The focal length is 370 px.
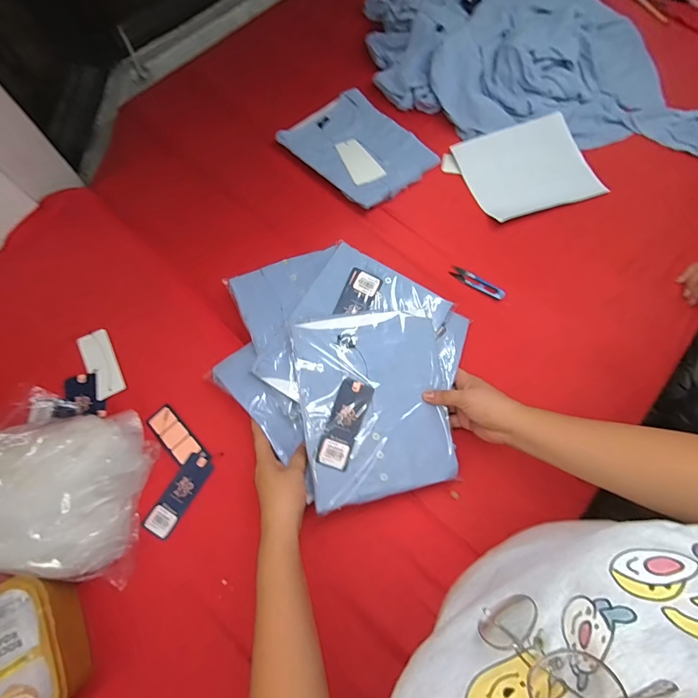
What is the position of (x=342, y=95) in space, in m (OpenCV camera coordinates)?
(-0.014, -0.551, 0.815)

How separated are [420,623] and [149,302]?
0.670m

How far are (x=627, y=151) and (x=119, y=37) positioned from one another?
4.216 feet

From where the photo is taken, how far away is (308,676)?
367 millimetres

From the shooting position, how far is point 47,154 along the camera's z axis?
29.42 inches

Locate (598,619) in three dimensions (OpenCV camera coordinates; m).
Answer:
(0.152, 0.164, 0.227)

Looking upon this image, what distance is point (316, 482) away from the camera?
1.673 ft

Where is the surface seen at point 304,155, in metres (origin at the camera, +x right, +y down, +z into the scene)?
(-0.089, -0.382, 0.741)

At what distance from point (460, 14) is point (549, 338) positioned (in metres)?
0.757

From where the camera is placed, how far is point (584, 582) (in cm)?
25.6

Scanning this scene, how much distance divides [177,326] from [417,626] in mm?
594

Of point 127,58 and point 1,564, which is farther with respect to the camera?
point 127,58

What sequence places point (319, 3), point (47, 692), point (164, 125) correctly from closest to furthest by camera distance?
point (47, 692) < point (164, 125) < point (319, 3)

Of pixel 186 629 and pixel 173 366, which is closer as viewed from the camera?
pixel 186 629

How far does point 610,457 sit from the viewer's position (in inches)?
15.90

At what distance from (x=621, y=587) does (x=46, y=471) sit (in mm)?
616

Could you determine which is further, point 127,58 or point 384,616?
point 127,58

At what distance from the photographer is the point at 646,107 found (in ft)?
2.619

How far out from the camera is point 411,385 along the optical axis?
558 millimetres

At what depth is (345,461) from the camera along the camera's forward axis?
1.686 feet

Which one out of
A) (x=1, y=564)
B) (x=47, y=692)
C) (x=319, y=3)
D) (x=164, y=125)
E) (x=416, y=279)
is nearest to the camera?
(x=47, y=692)

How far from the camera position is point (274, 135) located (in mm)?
800

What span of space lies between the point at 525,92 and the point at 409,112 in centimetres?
23.2
